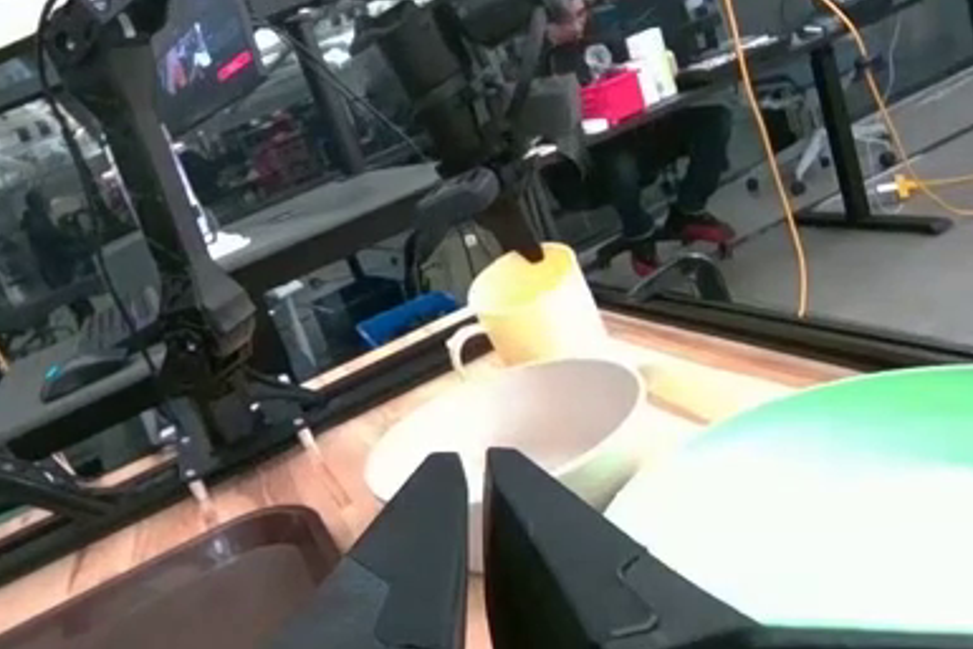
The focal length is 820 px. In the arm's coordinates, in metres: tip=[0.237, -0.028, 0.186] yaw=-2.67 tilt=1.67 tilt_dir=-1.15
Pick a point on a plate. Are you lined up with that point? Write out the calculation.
Plate: at (921, 501)
Where the gripper would land if it went straight down: below the picture
Gap right in the picture: about 0.173 m
Gap up in the picture: about 0.251 m
Picture right, in the arm's axes = (cos(yaw), sin(yaw)) = (cos(-2.67), sin(-2.67)) = (-0.891, -0.454)
Picture up, in the arm's axes = (-sin(yaw), cos(yaw)) = (0.454, -0.891)
Move = gap right * picture right + gap up * picture up = 0.173 * (-0.891, -0.454) + 0.251 * (0.454, -0.891) = (-0.040, -0.302) m
Target = tip + move = (0.237, -0.028) + (-0.040, -0.302) = (0.197, -0.330) m
Length of the move = sqrt((-0.040)^2 + (-0.302)^2) = 0.305 m
Lined up (within 0.02 m)? 0.305 >= 0.02, so no
